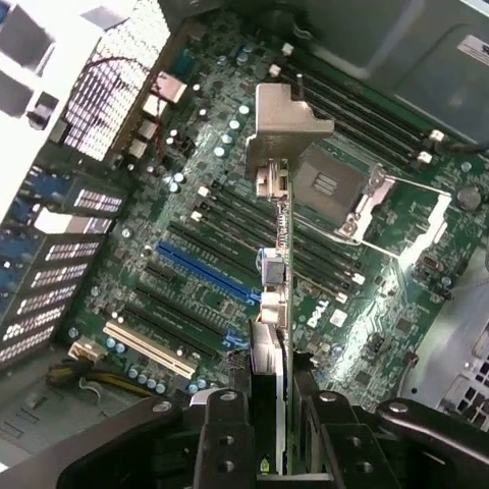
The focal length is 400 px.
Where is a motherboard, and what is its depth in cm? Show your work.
Location: (392, 213)
Edges: (185, 398), (358, 84)
Span in pixels = sqrt((358 - 185)^2 + (398 - 84)^2) = 359 px
Actual span: about 30.8 cm
Depth = focal length * actual span / span in pixels = 400 * 30.8 / 359 = 34.3 cm
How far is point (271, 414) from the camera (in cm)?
13.1
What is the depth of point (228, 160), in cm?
34.4
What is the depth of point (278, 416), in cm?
13.1
